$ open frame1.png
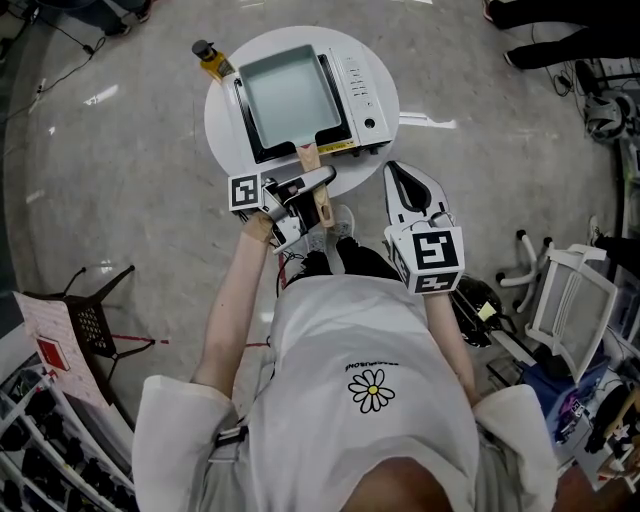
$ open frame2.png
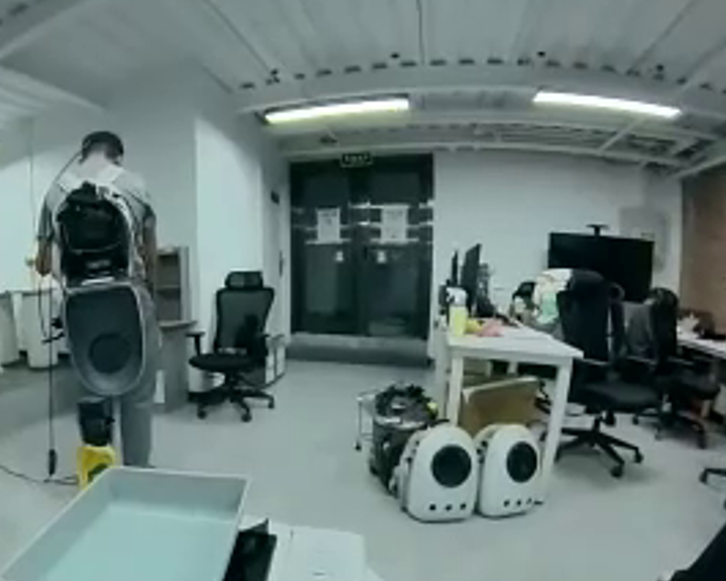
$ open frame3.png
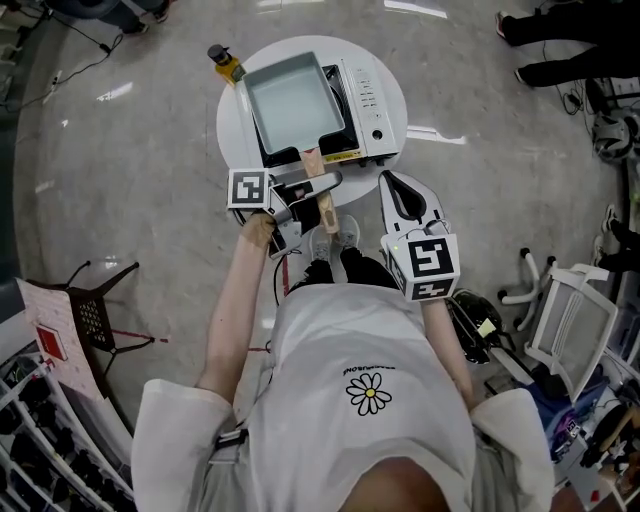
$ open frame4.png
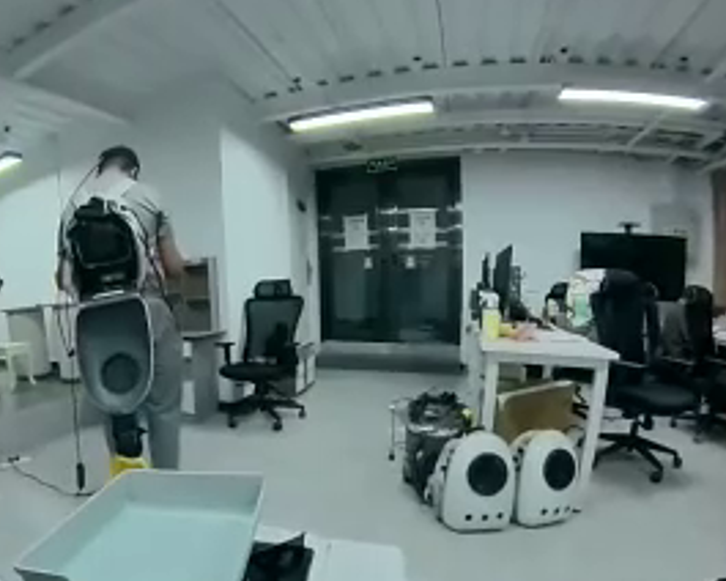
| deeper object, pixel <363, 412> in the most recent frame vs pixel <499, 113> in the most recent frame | Pixel <499, 113> in the most recent frame. |
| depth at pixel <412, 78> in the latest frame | 3.54 m. |
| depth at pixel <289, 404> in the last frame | 3.11 m. |
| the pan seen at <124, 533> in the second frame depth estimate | 0.28 m. |
